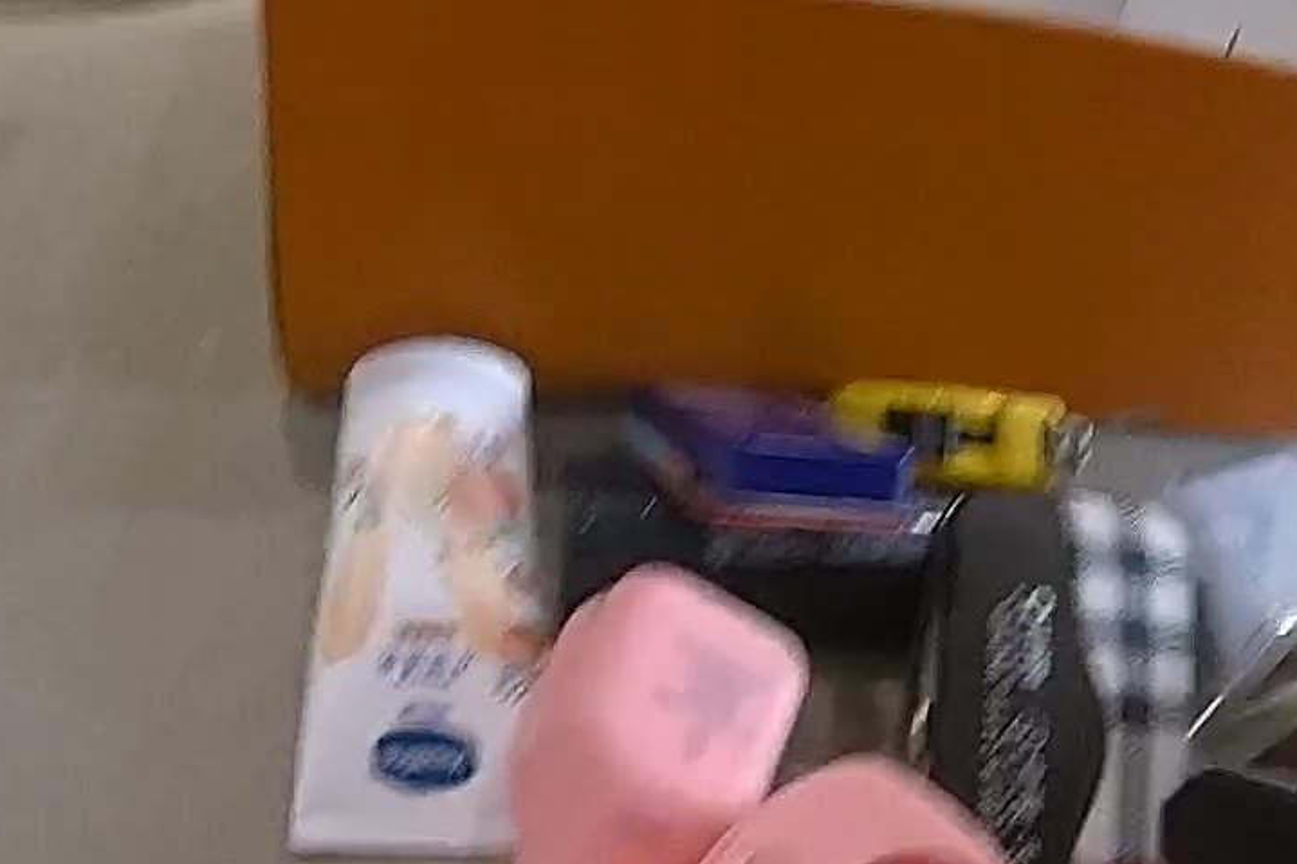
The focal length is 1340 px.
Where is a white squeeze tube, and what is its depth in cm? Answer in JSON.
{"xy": [432, 619], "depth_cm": 27.3}
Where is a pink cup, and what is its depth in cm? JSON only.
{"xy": [662, 707], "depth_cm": 23.1}
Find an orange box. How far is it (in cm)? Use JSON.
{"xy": [673, 49], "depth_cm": 24.4}
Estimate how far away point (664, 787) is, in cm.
22.5
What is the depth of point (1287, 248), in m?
0.299
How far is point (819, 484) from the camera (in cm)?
27.0
